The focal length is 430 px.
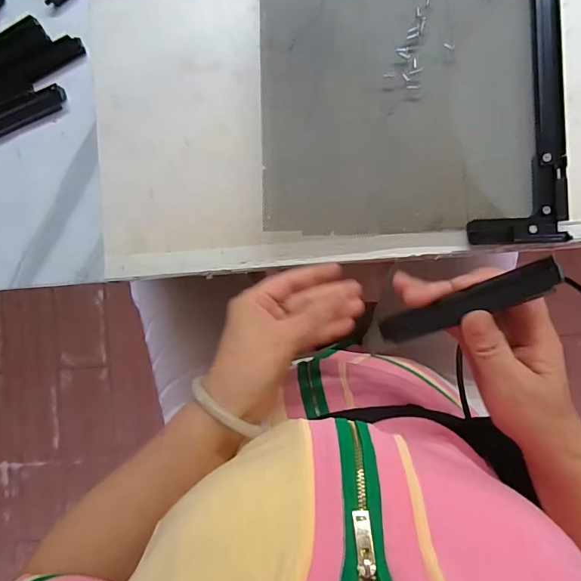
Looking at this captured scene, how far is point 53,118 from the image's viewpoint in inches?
15.21

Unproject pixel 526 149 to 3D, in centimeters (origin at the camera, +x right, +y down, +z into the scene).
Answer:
(19.5, -11.7, 34.5)

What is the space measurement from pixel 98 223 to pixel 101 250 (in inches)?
0.99

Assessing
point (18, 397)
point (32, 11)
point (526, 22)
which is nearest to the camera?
point (526, 22)

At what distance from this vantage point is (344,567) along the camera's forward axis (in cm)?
21.8

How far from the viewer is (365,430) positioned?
0.892ft

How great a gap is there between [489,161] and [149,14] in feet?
1.081

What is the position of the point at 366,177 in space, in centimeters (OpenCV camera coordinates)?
(6.6, -10.0, 36.7)

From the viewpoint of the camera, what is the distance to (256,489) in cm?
24.6

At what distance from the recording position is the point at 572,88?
1.127 feet

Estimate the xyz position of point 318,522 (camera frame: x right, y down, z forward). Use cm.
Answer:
(1.5, 12.1, 23.1)

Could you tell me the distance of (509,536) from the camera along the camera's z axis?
0.763 feet

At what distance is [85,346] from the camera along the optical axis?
3.954 ft

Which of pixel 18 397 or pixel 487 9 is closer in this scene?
pixel 487 9

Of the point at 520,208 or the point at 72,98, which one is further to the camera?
the point at 72,98

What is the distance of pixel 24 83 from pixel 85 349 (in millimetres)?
954

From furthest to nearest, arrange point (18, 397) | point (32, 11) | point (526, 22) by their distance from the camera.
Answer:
point (18, 397) → point (32, 11) → point (526, 22)

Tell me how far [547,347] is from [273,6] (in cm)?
34.5

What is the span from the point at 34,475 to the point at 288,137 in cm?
128.3

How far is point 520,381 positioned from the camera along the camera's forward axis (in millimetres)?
276

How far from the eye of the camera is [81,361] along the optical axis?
1.157 meters

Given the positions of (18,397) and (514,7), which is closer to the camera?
(514,7)

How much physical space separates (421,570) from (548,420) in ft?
0.438
